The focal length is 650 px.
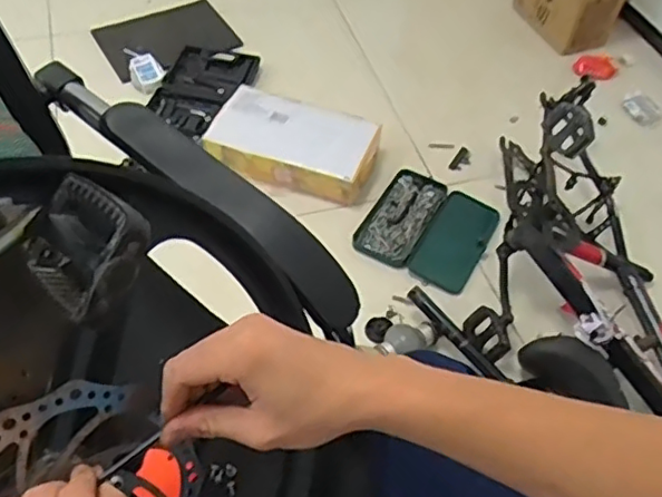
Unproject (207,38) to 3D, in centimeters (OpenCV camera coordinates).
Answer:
(-32.1, -54.8, 170.4)

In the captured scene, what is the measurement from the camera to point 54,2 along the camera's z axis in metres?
1.789

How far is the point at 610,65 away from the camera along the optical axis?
168.3cm

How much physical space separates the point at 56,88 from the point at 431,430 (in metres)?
0.474

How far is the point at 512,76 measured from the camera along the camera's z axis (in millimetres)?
1755

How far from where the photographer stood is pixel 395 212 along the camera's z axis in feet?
4.552

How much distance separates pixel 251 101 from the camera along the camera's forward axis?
145.1 centimetres

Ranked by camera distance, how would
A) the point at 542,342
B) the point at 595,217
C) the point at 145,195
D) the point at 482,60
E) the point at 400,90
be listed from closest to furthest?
the point at 145,195 < the point at 542,342 < the point at 595,217 < the point at 400,90 < the point at 482,60

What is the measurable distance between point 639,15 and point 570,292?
1.042m

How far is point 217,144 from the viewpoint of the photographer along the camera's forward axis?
4.576 ft

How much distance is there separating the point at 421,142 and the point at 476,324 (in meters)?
0.519

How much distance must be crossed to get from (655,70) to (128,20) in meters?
1.377

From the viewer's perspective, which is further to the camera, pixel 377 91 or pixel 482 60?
pixel 482 60

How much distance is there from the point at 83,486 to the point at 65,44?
1.590m

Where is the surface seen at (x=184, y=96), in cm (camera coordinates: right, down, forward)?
(-35.2, -36.6, 157.0)

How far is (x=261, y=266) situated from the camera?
0.494 meters

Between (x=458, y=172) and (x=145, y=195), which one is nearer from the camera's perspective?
(x=145, y=195)

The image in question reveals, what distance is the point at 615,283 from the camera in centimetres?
126.8

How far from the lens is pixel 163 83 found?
158.3 cm

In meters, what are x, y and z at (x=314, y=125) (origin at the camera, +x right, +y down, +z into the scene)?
(-0.036, -0.272, 1.446)

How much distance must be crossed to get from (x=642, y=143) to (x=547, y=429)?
4.463ft

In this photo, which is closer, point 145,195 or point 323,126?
point 145,195

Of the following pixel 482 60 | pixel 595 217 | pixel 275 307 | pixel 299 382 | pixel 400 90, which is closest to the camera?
pixel 299 382
